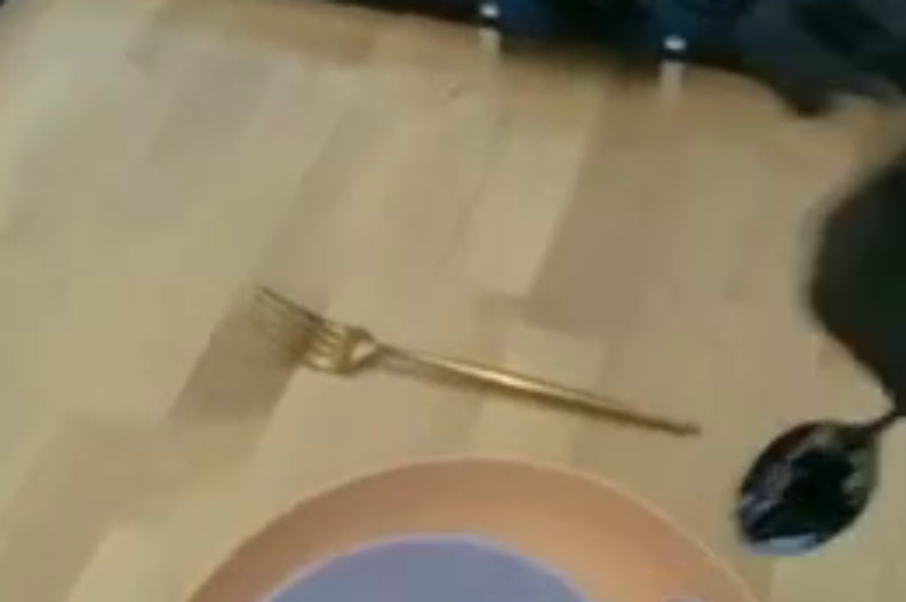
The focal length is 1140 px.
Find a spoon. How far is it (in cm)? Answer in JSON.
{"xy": [806, 488], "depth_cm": 33.7}
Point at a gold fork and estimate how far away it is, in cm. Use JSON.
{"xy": [334, 348], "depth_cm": 54.7}
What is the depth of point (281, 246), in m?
0.583
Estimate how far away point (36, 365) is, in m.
0.547
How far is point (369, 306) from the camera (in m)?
0.561
